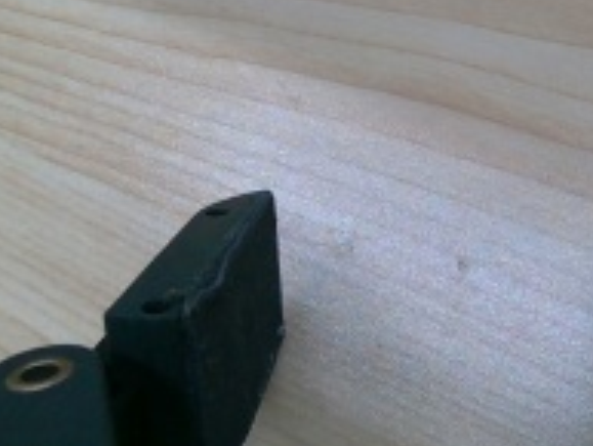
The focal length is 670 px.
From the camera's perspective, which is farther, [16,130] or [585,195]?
[16,130]

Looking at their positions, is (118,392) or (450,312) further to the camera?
(450,312)

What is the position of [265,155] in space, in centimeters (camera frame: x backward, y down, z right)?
(-12.5, -1.2, -0.5)

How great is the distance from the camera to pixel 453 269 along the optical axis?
0.108 metres

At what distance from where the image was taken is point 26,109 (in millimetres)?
138

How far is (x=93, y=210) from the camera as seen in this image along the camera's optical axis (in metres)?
0.124

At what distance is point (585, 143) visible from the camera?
0.115 metres

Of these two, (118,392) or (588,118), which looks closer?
(118,392)

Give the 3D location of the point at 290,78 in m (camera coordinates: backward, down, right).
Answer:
(-0.132, -0.028, -0.001)

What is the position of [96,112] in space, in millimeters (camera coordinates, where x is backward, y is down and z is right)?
(-135, -21, -37)

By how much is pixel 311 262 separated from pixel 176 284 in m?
0.046

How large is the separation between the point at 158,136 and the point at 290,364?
52mm

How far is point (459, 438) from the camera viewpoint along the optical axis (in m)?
0.095

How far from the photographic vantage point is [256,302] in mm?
84

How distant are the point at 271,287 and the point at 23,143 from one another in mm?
66

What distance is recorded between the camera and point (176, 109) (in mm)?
133

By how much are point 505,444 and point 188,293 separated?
0.178 feet

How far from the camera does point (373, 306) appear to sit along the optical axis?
10.7 cm

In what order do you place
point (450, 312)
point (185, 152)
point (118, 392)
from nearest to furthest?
point (118, 392) < point (450, 312) < point (185, 152)

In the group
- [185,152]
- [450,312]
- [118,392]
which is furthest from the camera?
[185,152]

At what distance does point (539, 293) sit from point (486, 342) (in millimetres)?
12

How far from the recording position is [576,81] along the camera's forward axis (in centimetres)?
12.2

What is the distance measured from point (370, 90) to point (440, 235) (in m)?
0.034
